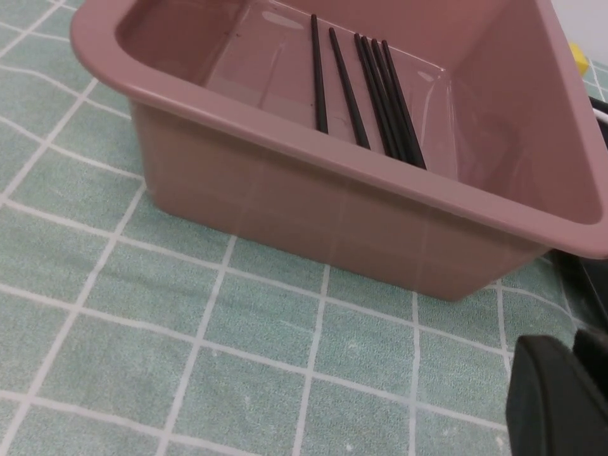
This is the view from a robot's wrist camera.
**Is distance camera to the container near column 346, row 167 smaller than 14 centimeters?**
nope

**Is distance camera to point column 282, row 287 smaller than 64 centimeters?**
yep

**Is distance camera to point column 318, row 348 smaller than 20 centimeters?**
nope

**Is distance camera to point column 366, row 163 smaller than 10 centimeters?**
nope

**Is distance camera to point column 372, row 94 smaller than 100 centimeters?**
yep

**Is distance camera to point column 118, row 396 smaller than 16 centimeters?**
nope

